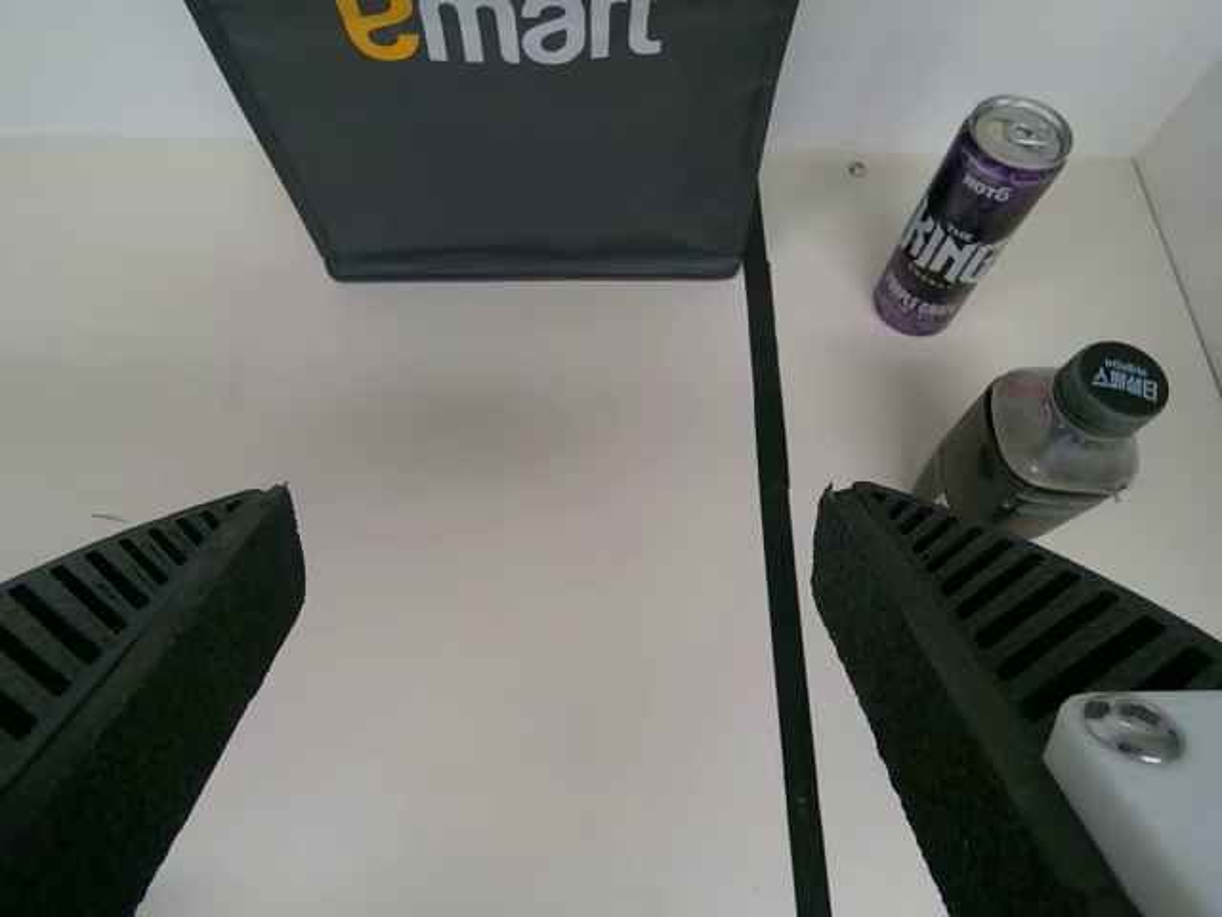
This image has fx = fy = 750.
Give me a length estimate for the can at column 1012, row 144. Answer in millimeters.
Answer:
155 mm
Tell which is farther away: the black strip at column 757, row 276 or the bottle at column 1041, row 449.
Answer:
the black strip
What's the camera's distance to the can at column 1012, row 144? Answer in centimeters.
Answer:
39.3 cm
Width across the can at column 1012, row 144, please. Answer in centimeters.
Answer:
5.3 cm
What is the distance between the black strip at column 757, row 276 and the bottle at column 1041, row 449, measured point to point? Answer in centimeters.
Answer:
25.4 cm
